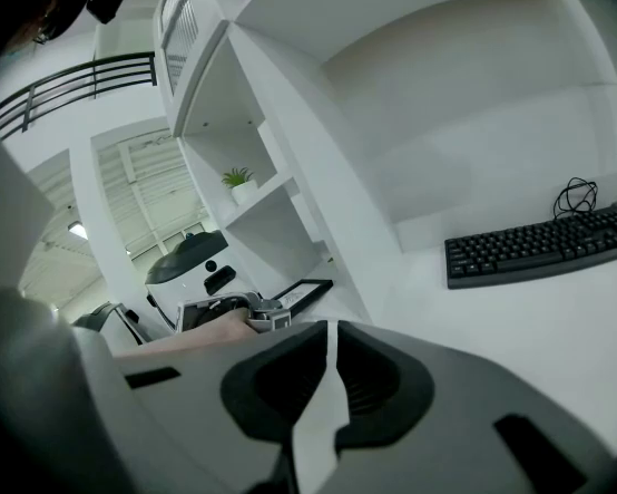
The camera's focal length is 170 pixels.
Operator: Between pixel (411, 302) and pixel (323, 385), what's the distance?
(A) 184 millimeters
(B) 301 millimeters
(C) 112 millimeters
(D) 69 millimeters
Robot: (A) 184 millimeters
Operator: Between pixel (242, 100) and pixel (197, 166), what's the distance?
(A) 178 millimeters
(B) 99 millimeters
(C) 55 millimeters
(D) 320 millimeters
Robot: (A) 178 millimeters
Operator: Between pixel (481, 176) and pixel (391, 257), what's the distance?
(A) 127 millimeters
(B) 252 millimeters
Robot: (B) 252 millimeters
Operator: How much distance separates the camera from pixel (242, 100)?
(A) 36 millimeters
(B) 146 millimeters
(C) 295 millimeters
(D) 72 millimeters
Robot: (C) 295 millimeters
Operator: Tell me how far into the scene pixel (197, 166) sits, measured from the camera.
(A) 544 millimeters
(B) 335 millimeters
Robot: (B) 335 millimeters
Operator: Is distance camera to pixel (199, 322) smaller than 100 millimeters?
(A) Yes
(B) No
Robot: (B) No
